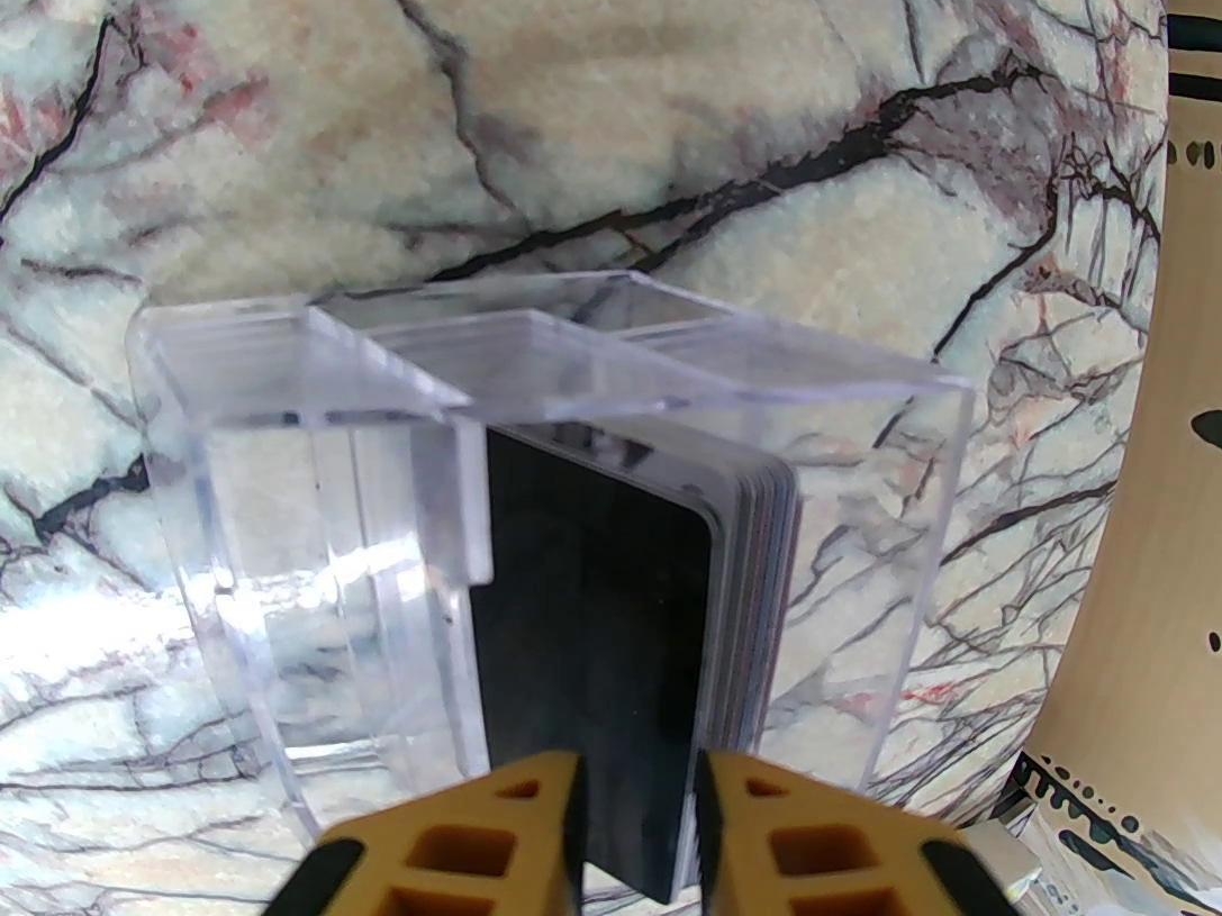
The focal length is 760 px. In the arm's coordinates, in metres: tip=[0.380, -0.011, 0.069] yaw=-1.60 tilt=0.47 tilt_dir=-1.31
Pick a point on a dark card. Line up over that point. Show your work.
Dark card: pixel (595, 622)
Spot straight below the gripper: (661, 714)
Error right in the image: about -0.004 m
Error up in the image: about 0.010 m
Image right, in the arm's axes = (cos(yaw), sin(yaw)) = (cos(-1.60), sin(-1.60)) = (-0.029, -1.000)
Image up, in the arm's axes = (-sin(yaw), cos(yaw)) = (1.000, -0.029)
Move = error right * image right + error up * image up = -0.004 * (-0.029, -1.000) + 0.010 * (1.000, -0.029) = (0.010, 0.004) m
Goal = tip + move = (0.380, -0.011) + (0.010, 0.004) = (0.390, -0.007) m
Distance to move = sqrt(0.010^2 + 0.004^2) = 0.011 m
Lined up before moving (within 0.02 m)? 0.011 < 0.02, so yes
